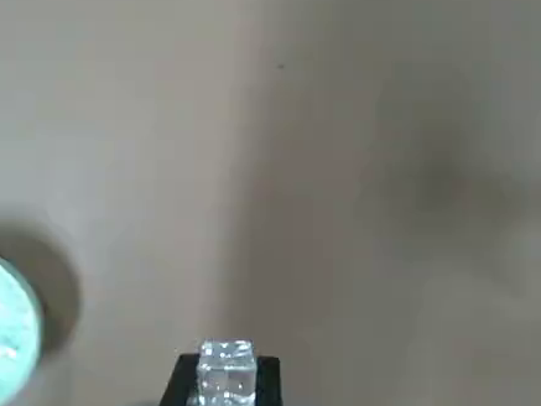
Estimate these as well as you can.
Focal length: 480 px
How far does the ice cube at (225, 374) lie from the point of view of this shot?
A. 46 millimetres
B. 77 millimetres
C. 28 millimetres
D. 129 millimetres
D

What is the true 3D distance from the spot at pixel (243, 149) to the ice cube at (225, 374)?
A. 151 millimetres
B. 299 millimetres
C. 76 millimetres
B

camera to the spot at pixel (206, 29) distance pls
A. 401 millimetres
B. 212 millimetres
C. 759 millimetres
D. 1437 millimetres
A

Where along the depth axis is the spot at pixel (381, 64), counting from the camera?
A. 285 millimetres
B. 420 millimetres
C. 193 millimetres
B

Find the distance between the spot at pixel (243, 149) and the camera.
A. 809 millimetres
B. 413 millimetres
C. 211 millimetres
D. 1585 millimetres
B

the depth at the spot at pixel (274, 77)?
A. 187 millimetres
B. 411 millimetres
B

